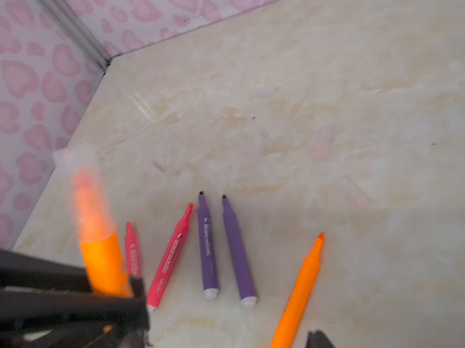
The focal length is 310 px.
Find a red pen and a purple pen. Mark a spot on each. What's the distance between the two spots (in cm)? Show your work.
Red pen: pixel (161, 279), depth ≈ 34.6 cm
Purple pen: pixel (232, 227), depth ≈ 33.8 cm
Difference in the image plane ≈ 9.6 cm
Depth difference = 34.6 − 33.8 = 0.8 cm
Distance = √(difference in the image plane² + depth difference²) = √(9.6² + 0.8²) = 9.6 cm
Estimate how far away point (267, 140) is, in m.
0.39
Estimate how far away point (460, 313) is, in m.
0.22
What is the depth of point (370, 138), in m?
0.33
